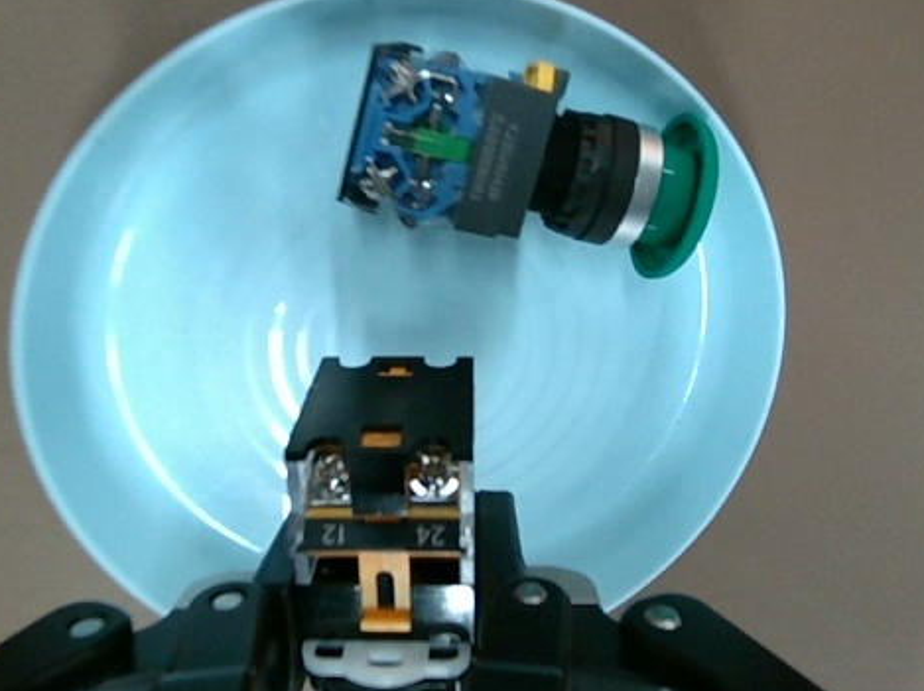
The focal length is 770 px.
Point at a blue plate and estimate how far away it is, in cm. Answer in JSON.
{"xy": [198, 264], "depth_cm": 18.6}
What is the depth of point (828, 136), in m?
0.20
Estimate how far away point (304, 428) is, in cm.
12.3
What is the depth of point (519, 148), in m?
0.16
